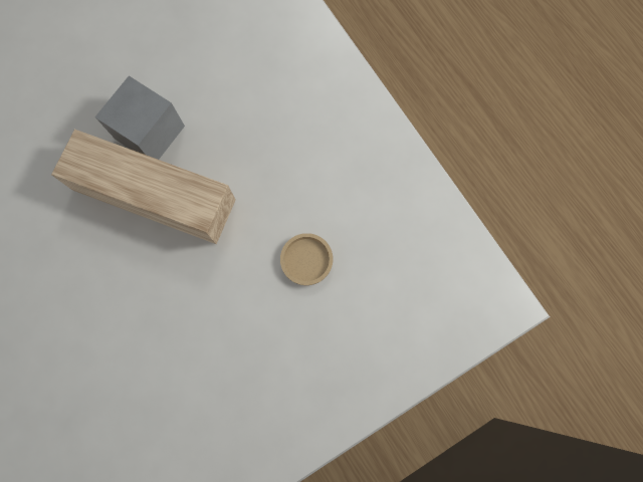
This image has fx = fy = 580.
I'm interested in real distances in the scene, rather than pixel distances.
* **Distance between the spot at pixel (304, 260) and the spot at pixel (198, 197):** 5.1 in
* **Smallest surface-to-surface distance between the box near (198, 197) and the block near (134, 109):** 0.2 in
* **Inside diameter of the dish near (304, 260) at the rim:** 1.9 in
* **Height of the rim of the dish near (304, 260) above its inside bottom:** 0.3 in
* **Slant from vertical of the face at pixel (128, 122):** 90°
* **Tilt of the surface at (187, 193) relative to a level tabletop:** 0°
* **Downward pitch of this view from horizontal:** 77°
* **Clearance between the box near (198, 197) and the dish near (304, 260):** 2.8 in
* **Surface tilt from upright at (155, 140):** 0°
